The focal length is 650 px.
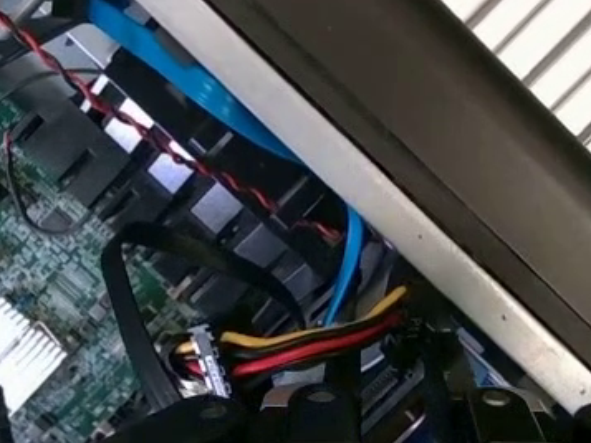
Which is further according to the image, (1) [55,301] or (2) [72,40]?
(1) [55,301]

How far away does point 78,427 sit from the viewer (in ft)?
1.128

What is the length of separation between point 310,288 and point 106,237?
0.427ft

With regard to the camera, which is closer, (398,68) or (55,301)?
(398,68)

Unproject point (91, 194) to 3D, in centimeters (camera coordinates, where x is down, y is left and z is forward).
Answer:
(-1.0, 7.1, 23.5)

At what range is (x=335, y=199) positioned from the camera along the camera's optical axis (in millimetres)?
218

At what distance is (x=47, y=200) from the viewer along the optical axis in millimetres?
318

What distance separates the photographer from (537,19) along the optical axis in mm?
304

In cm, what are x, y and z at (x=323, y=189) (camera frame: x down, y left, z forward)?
(-1.1, -1.0, 21.7)

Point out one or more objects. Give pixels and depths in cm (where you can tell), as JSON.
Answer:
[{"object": "blue cable", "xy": [189, 80]}, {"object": "case wall", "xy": [444, 147], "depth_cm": 14.5}]

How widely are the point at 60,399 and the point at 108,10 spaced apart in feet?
0.773

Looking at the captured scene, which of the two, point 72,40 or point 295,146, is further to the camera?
point 72,40

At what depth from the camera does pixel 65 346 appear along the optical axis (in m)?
0.333

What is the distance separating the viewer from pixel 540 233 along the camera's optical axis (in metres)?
0.148

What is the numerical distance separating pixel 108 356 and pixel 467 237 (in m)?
0.234

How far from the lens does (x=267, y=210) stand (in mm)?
217

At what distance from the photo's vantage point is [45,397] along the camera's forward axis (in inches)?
13.44

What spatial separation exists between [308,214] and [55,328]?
174 millimetres
